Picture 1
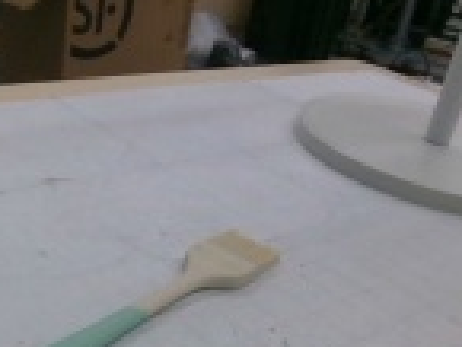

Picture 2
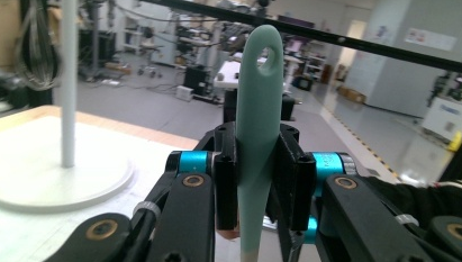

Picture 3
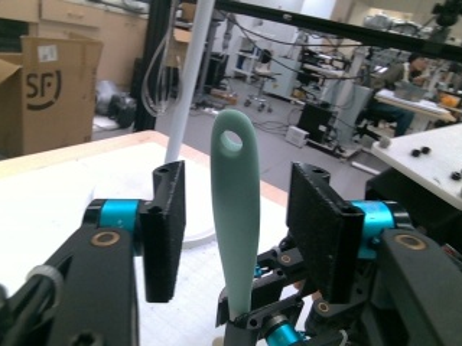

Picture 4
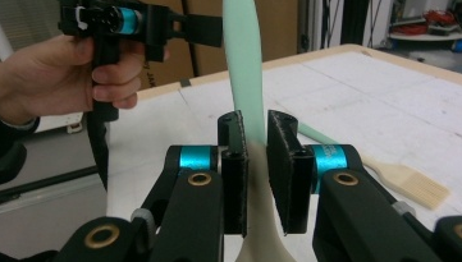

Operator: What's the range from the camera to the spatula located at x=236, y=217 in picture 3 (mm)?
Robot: Looks like 101 mm.
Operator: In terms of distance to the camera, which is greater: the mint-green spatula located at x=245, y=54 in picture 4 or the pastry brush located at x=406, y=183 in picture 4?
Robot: The pastry brush lies farther out.
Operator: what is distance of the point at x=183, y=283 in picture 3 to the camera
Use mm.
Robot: It's roughly 355 mm from the lens.
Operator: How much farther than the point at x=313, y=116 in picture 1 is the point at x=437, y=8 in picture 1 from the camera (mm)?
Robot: 3238 mm behind.
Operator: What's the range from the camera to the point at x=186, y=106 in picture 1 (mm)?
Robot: Its depth is about 549 mm.
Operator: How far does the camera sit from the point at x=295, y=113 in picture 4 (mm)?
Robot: About 391 mm from the camera.
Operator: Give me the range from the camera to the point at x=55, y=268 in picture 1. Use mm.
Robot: Estimated at 303 mm.
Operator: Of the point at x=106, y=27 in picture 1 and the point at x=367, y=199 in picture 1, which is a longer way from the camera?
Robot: It would be the point at x=106, y=27 in picture 1.
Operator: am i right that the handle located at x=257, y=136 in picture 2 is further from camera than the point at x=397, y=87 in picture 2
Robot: no
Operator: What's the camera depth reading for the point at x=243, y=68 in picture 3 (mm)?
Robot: I'd say 4742 mm.
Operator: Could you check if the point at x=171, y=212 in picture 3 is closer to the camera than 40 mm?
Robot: no
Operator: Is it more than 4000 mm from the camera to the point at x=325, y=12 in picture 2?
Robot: yes
